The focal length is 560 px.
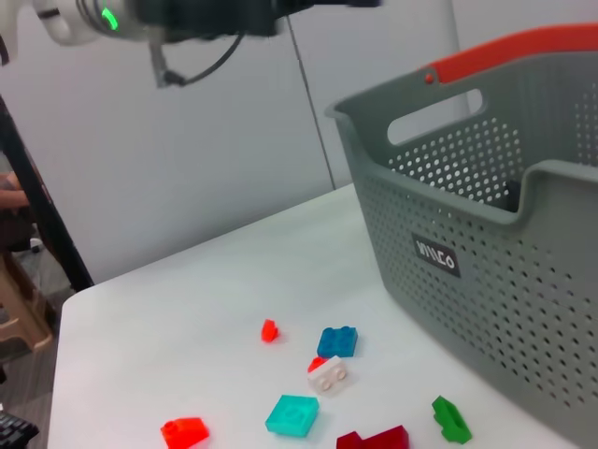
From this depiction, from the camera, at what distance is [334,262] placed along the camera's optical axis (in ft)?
2.173

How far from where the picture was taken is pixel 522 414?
1.265ft

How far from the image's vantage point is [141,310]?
0.691 meters

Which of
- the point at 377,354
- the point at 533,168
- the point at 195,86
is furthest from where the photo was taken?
the point at 195,86

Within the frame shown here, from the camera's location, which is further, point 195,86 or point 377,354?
point 195,86

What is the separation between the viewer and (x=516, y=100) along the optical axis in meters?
0.590

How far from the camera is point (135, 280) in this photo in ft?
2.552

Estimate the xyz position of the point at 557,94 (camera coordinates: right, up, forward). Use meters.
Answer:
(0.254, 0.135, 0.575)

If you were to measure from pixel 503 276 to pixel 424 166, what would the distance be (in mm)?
260

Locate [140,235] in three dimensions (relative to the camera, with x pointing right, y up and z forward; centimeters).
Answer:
(-23.9, -1.1, 83.0)

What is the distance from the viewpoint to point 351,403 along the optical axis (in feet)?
1.447

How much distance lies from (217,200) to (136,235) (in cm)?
12.6

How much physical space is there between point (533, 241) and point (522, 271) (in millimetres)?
28

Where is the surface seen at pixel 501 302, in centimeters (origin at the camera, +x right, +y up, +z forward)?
(12.2, -4.6, 35.3)

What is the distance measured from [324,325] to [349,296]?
49mm

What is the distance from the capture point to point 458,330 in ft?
1.376

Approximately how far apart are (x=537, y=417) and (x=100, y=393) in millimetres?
395

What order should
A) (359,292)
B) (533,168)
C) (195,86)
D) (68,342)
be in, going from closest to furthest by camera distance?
(533,168), (359,292), (68,342), (195,86)

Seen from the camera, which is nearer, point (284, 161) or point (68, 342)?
point (68, 342)

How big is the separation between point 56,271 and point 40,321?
0.674m

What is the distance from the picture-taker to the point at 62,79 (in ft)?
2.409

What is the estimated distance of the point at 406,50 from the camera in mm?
853

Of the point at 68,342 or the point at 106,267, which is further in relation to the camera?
the point at 106,267
